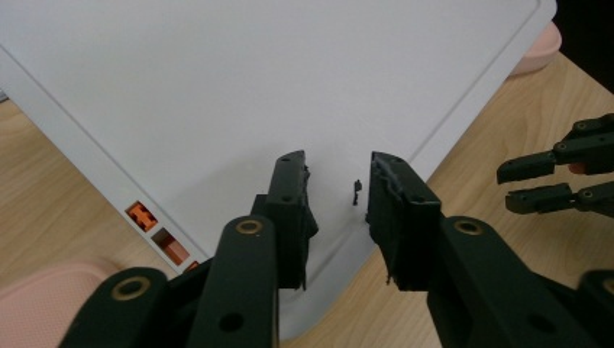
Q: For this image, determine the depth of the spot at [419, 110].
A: 139 millimetres
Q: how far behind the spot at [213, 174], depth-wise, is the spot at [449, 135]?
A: 24 millimetres
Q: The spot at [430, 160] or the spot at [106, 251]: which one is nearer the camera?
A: the spot at [430, 160]
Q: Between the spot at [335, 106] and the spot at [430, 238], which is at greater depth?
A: the spot at [335, 106]
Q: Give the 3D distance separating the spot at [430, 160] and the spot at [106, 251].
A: 249 millimetres
